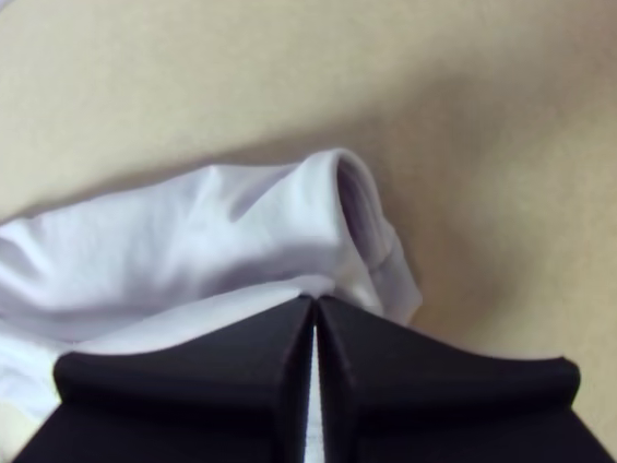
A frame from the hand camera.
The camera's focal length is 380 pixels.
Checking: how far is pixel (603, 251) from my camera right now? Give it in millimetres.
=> 130
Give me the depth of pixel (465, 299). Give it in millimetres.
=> 151
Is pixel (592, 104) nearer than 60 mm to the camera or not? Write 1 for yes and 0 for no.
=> 0
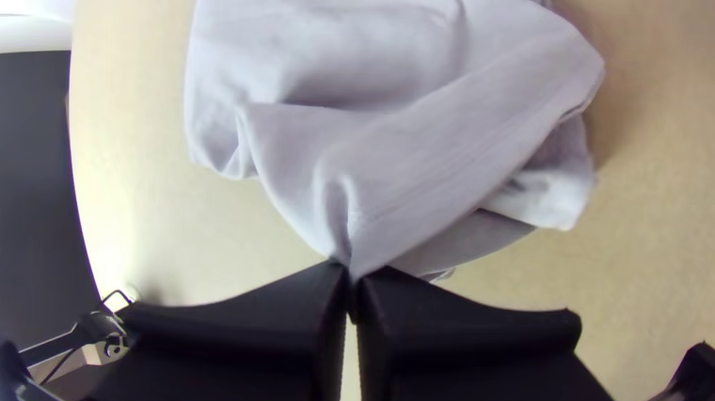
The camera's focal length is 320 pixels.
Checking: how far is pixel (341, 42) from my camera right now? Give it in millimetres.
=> 192
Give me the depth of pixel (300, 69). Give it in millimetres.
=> 206
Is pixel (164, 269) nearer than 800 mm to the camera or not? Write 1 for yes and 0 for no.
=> 1
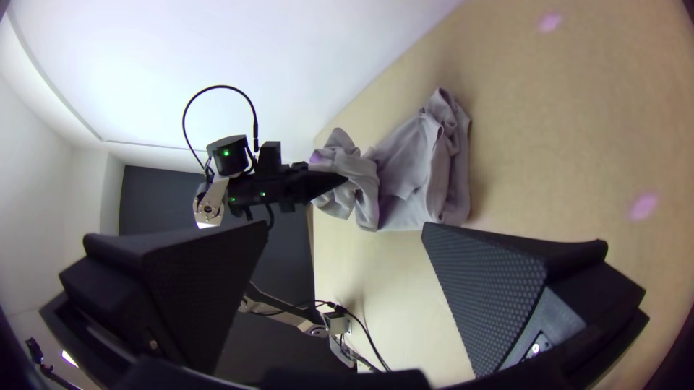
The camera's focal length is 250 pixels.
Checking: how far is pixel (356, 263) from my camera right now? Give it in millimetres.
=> 633
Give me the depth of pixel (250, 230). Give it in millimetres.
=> 89
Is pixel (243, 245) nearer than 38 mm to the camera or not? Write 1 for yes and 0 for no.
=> 0
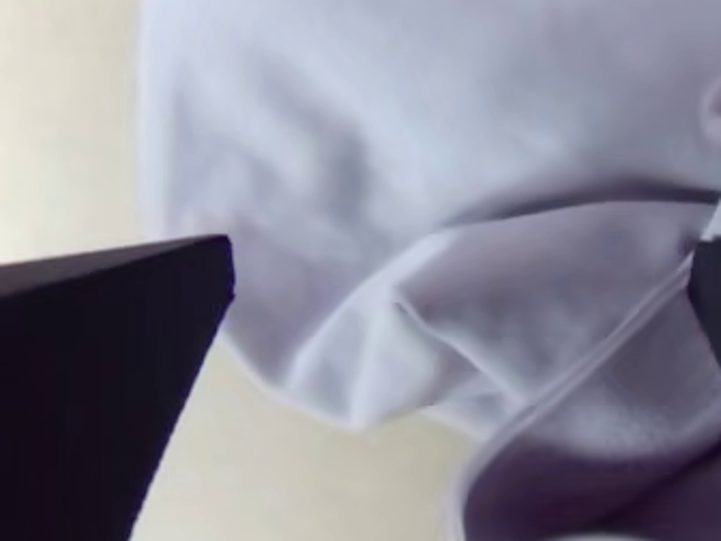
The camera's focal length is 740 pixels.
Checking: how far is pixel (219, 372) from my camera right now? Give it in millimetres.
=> 259
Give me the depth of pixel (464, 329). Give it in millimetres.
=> 142
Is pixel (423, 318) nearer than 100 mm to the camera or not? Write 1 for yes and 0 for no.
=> 0
